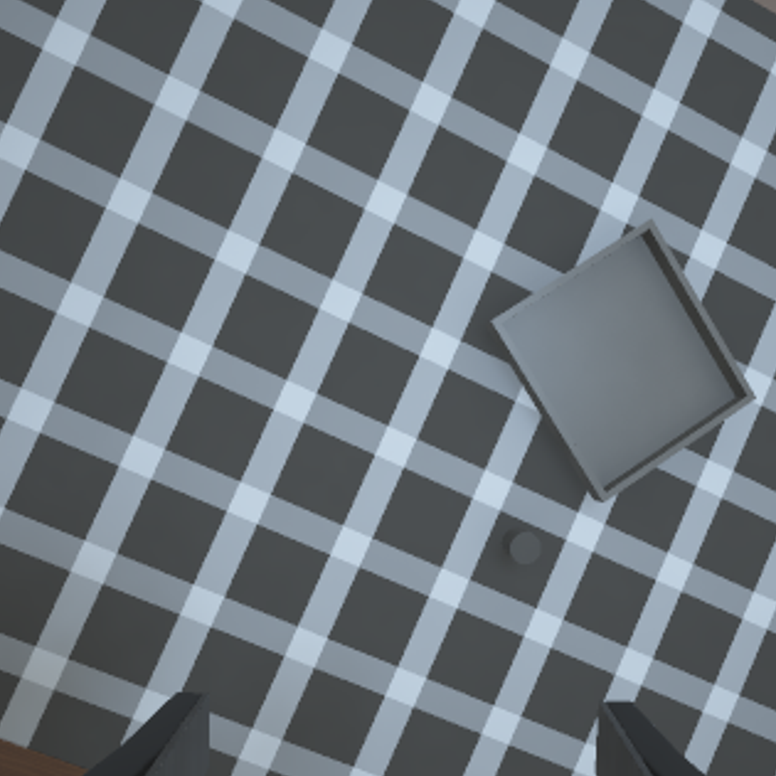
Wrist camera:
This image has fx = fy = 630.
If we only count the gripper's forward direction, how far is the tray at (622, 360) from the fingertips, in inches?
9.1 inches.

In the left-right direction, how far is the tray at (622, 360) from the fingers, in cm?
Right: 11.7 centimeters.

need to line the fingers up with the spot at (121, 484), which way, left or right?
Left.

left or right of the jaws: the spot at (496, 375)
Right.

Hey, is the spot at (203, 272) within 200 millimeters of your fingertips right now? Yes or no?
No.

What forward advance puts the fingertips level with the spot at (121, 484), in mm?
201 millimeters.

